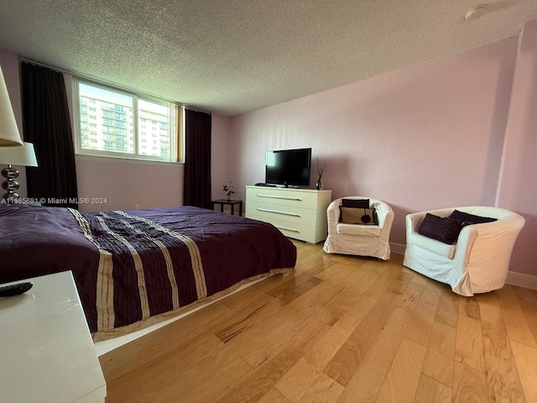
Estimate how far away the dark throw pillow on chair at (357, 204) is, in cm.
301.8
